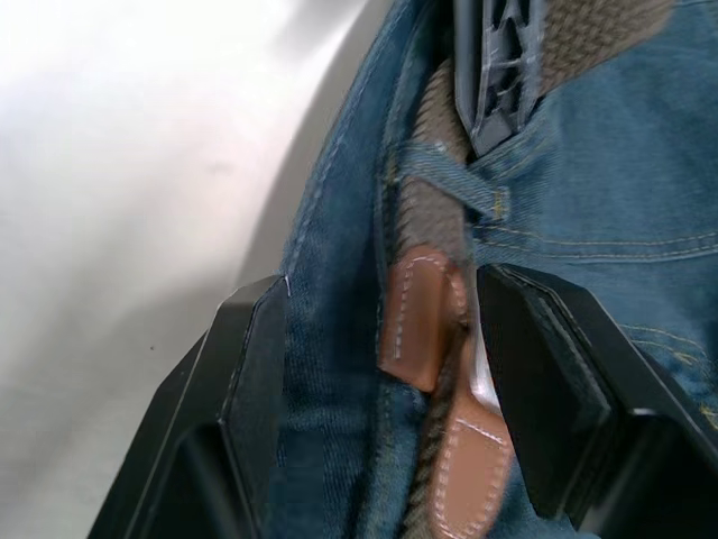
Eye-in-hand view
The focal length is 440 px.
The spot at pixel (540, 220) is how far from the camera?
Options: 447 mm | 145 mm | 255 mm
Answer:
145 mm
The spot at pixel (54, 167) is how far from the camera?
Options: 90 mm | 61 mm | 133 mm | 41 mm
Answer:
133 mm
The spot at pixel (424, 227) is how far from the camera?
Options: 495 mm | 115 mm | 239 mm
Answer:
115 mm
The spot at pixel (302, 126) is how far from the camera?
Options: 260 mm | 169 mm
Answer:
169 mm
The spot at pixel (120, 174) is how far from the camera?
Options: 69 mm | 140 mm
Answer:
140 mm
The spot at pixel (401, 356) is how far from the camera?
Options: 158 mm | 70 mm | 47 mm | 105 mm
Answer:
105 mm
